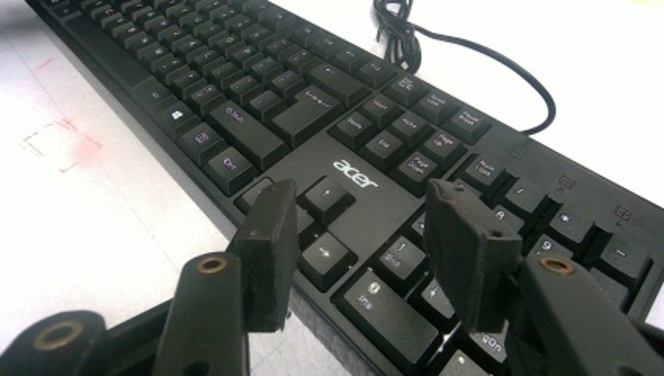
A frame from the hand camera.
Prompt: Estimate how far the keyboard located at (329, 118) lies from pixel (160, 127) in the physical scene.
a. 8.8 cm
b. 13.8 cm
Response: a

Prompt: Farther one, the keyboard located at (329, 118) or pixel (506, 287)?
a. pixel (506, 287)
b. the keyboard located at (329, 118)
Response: b

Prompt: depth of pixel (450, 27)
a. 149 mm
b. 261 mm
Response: b

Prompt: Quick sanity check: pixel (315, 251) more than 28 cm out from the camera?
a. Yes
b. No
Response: b

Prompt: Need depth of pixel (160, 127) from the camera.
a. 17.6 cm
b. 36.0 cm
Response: a

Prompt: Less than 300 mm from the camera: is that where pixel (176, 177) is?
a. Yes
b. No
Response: a

